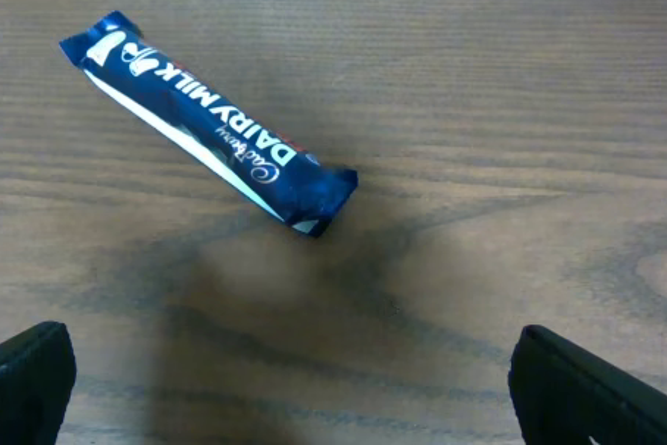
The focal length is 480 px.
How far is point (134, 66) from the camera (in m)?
0.21
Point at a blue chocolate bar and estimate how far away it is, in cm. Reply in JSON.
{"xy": [303, 190], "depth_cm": 19.1}
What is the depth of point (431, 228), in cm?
20.6
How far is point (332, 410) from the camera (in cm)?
17.8
